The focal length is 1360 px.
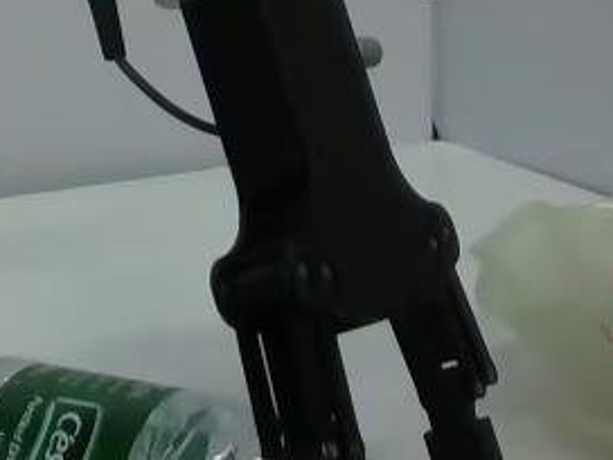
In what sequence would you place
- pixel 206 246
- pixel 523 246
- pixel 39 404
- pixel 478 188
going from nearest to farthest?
1. pixel 39 404
2. pixel 523 246
3. pixel 206 246
4. pixel 478 188

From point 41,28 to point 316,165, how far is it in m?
0.581

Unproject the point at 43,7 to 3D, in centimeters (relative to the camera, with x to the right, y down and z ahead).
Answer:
(-16.8, -14.2, 86.6)

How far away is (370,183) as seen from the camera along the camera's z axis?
1.103 feet

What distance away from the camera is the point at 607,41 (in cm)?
79.5

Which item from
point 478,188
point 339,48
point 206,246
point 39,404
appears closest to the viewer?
point 339,48

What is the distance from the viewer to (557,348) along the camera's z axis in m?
0.488

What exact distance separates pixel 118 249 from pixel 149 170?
0.179 metres

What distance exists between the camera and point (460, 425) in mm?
366

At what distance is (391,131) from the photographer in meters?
0.975

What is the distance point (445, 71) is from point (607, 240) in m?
0.385

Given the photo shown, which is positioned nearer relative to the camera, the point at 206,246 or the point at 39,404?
the point at 39,404

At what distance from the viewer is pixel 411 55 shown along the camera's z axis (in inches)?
37.94

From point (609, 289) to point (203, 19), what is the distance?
29.6 centimetres

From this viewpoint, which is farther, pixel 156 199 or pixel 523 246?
pixel 156 199

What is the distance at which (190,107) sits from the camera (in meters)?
0.920

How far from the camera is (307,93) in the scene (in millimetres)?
329

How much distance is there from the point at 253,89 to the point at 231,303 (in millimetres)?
52

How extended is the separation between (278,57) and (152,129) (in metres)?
0.596

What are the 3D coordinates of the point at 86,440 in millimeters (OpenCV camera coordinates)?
(-62, 59, 385)

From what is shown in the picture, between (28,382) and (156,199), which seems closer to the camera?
(28,382)

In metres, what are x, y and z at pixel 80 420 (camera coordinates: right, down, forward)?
(-0.065, 0.054, 0.389)

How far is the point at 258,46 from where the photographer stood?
0.329 meters
